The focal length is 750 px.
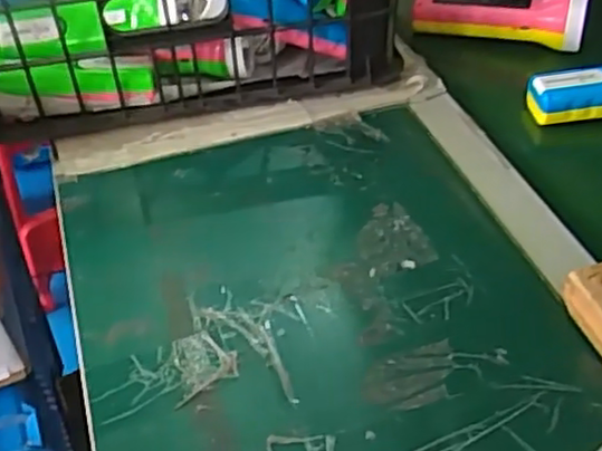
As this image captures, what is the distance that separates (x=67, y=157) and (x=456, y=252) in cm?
31.3

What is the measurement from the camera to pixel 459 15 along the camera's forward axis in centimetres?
72.9

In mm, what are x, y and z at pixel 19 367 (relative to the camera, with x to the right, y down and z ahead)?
(-247, 125, 651)

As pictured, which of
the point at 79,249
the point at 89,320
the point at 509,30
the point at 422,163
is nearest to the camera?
the point at 89,320

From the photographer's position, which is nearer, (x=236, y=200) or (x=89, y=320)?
(x=89, y=320)

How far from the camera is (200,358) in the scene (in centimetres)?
44.7

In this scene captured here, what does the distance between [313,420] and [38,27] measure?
41.1 centimetres

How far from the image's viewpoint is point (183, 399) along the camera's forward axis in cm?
42.6

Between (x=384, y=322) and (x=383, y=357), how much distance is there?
0.028 metres

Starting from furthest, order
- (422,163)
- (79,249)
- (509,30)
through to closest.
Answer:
(509,30)
(422,163)
(79,249)

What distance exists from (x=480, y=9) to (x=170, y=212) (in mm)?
372

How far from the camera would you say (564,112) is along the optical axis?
2.041ft

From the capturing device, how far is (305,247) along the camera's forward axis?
513 millimetres

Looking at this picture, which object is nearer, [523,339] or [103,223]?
[523,339]

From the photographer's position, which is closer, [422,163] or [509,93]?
[422,163]

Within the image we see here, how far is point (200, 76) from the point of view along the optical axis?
25.89 inches

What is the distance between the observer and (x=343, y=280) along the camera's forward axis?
1.617ft

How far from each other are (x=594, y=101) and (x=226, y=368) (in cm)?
38.7

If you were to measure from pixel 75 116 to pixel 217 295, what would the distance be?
0.773 ft

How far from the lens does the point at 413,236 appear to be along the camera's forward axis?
20.45 inches

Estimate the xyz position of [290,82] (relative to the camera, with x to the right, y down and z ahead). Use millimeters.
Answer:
(-9, -123, 652)

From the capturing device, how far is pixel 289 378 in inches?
17.15

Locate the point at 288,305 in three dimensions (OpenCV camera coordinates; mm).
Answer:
(-8, 52, 478)
